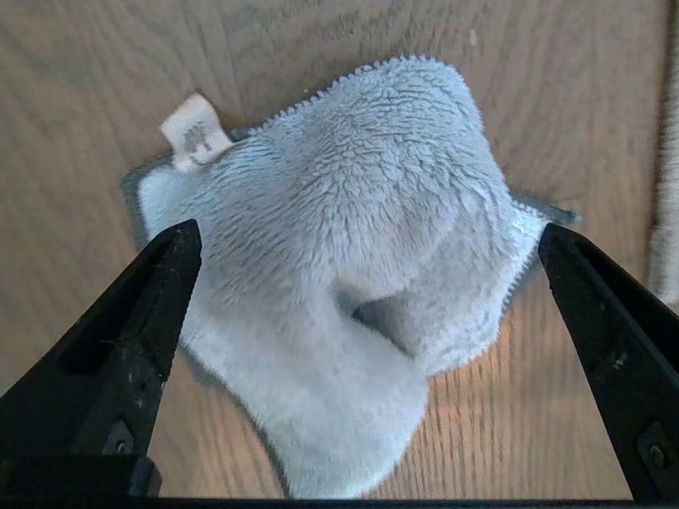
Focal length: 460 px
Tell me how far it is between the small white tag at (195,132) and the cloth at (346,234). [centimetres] ~6.5 centimetres.
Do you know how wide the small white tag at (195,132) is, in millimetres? ~19 millimetres.
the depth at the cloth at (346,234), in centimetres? ~13.7 centimetres.
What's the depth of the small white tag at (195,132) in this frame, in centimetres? ~15.6 centimetres.
